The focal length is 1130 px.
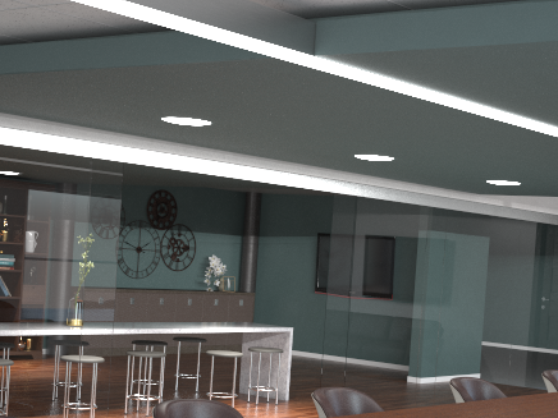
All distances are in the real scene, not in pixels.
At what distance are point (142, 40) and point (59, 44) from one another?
0.47 m

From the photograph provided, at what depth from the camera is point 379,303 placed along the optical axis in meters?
8.99

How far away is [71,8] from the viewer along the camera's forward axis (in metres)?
4.09

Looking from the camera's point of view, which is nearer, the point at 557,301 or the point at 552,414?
the point at 552,414

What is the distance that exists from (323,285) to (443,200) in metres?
5.90

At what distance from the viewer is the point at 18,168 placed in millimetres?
6468

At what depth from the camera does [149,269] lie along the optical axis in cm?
1500

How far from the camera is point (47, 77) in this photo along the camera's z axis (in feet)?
15.4

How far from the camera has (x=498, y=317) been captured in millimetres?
10387

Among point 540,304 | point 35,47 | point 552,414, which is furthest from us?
point 540,304

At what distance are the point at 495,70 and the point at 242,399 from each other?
7.44 meters

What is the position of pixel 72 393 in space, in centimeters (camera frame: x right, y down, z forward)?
(-120, 108, 676)

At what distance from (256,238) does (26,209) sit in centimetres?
971

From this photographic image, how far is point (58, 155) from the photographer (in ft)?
21.9

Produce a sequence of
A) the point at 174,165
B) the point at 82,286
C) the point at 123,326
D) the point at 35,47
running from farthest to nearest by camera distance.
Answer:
the point at 123,326 → the point at 174,165 → the point at 82,286 → the point at 35,47

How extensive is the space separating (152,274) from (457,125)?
33.7 ft

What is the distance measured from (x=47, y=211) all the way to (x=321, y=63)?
10.8 feet

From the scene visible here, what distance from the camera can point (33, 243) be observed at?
21.5 ft

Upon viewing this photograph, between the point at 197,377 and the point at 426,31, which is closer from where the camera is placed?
the point at 426,31

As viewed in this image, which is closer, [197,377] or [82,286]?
[82,286]

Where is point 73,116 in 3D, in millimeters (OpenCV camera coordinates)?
(-1062, -473, 6141)

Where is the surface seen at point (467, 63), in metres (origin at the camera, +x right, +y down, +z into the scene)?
(0.59, -0.46, 3.55)

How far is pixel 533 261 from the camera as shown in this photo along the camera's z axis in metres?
10.8
